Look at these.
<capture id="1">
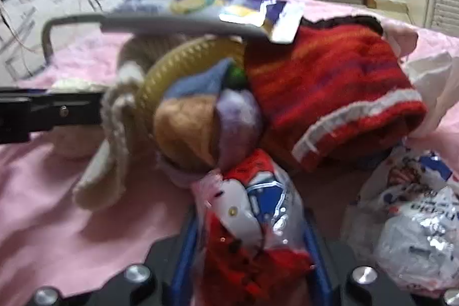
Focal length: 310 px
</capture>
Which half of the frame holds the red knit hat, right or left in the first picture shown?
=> Right.
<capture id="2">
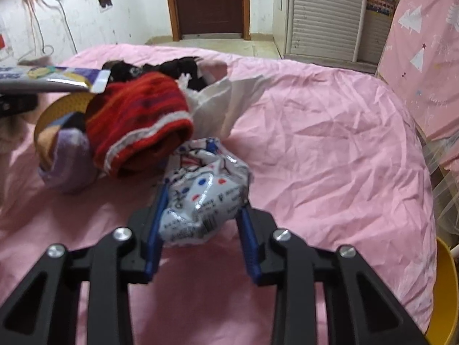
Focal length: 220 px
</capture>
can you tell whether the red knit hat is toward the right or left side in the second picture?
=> Left.
